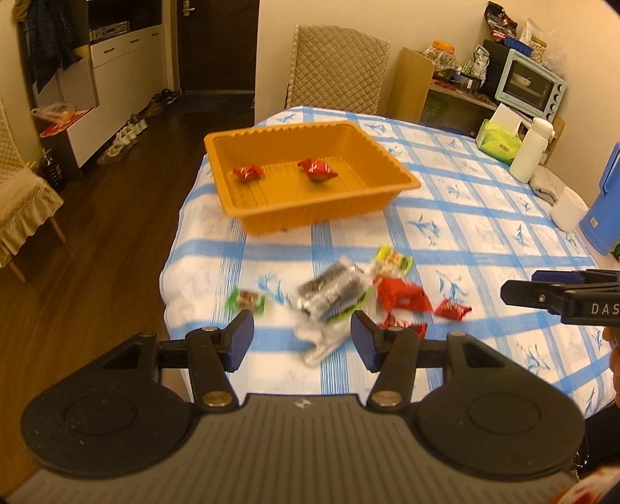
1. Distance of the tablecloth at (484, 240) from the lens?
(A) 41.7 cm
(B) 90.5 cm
A
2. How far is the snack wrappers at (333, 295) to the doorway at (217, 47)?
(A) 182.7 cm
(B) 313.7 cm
B
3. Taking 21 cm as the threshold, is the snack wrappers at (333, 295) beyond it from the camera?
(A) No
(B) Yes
B
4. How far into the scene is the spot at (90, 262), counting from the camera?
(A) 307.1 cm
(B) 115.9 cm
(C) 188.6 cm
B
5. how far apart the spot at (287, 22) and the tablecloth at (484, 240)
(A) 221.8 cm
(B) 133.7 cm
B
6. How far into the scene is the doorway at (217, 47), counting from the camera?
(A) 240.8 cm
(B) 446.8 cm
A
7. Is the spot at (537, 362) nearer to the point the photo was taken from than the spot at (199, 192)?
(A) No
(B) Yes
B
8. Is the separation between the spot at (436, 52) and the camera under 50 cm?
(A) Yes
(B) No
B
